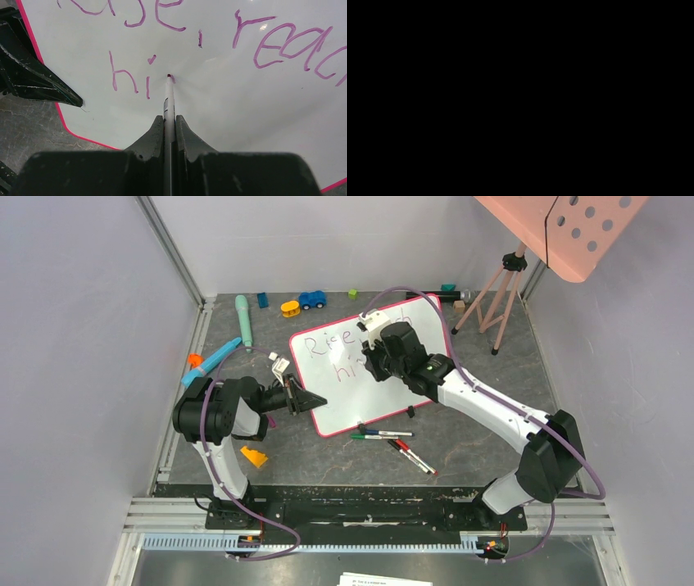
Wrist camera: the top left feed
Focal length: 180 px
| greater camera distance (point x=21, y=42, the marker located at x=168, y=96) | Point x=21, y=42. |
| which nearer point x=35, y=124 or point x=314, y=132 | Point x=314, y=132. |
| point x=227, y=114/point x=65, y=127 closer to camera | Point x=227, y=114. |
